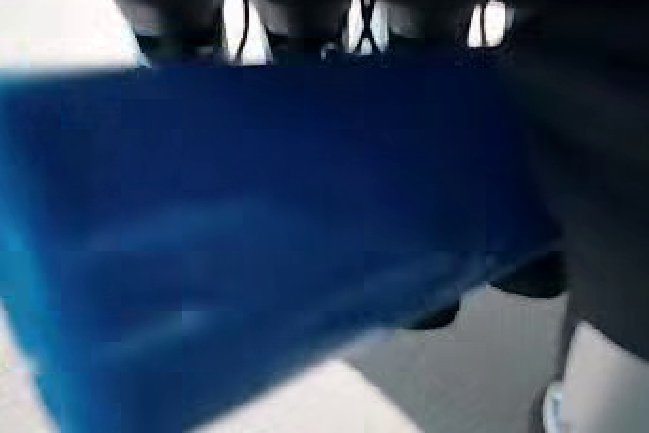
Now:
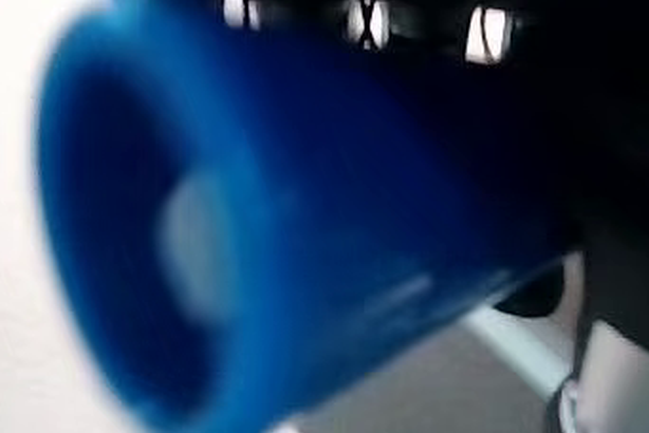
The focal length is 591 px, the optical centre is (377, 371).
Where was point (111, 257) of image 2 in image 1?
moved
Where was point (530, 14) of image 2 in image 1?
on the gripper
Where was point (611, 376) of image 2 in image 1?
on the gripper
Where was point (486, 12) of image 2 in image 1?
on the gripper
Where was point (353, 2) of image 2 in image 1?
on the gripper
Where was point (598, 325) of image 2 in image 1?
on the gripper
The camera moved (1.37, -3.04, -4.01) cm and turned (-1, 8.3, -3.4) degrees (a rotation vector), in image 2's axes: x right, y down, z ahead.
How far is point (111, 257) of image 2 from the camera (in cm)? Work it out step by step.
Same point in image 1: it moved, so can't triangulate
Depth ≈ 7.5 cm
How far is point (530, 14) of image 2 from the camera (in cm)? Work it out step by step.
Same point in image 1: it moves with the camera, so can't triangulate
Depth ≈ 5.4 cm
